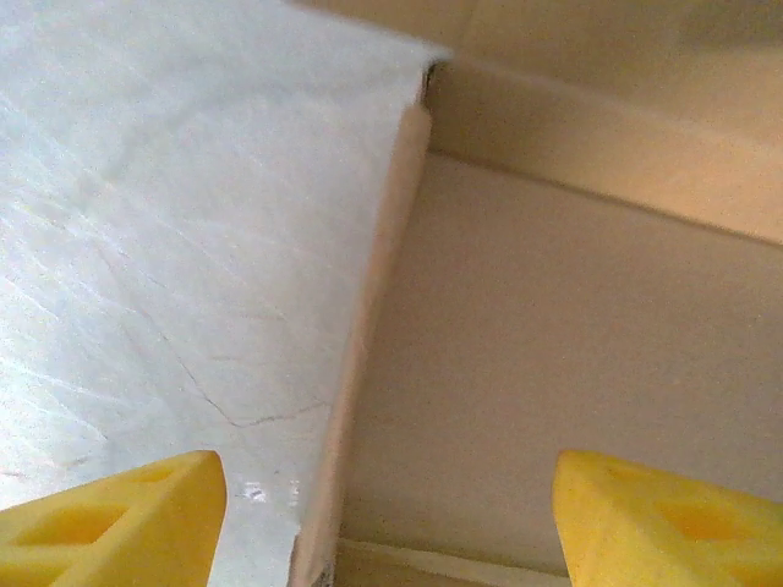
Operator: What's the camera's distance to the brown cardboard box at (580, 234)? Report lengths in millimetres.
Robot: 190 millimeters.
